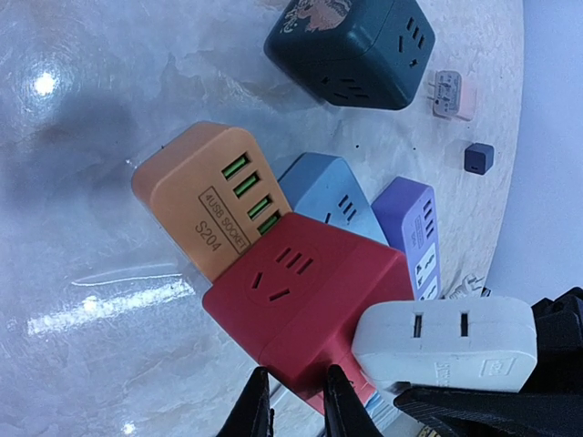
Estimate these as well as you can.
Input: Let me know the depth of the white plug seen at x=446, y=341.
Output: Roughly 2.9 inches.
Input: Relative to the red socket cube seen at x=310, y=301, how far back does the spot at x=438, y=121 sit?
Output: Roughly 6.7 inches.
Input: Of the orange strip seen at x=183, y=201 and the spot at x=424, y=261, which lies nearer to the camera?
Output: The orange strip seen at x=183, y=201.
Input: When you look at this picture and think about how far things are from the camera, which would you say is nearer, the spot at x=265, y=378 or the spot at x=107, y=332?
Output: The spot at x=265, y=378.
Input: what is distance of the spot at x=30, y=350 to the camera
Output: Roughly 4.3 inches.
Input: Estimate the distance that separates the white plug seen at x=446, y=341 and the orange strip seen at x=183, y=201.
Output: Roughly 3.8 inches.
Input: I'd like to know the distance between the red socket cube seen at x=310, y=301 and the spot at x=265, y=378.
Output: Roughly 1.2 inches.
